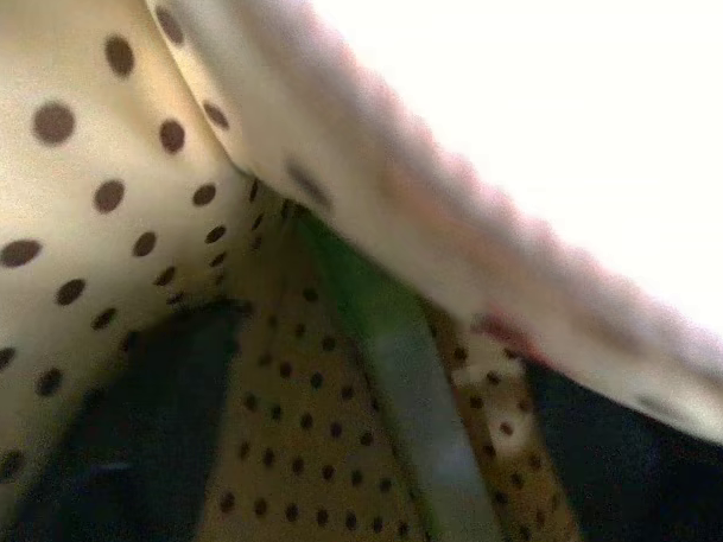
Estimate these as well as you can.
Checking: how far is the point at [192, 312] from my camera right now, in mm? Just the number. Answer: 84
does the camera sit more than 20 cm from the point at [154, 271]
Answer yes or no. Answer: No.
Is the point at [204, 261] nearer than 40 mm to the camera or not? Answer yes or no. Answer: No.
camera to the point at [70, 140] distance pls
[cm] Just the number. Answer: 6
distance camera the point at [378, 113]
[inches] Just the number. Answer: 2
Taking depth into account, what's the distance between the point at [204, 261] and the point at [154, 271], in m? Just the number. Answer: 0.01
